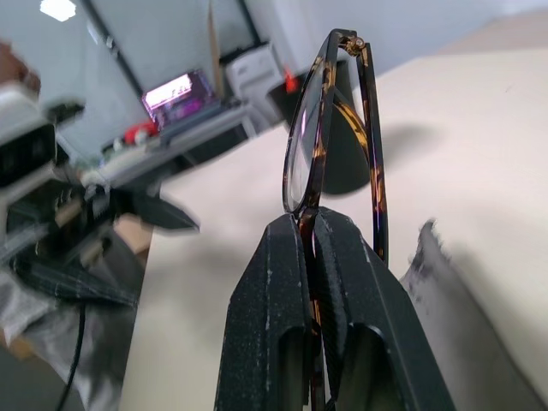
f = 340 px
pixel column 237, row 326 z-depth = 6 cm.
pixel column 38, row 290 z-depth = 17 cm.
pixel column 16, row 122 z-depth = 18 cm.
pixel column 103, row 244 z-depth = 22 cm.
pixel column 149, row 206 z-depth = 22 cm.
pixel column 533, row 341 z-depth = 14 cm.
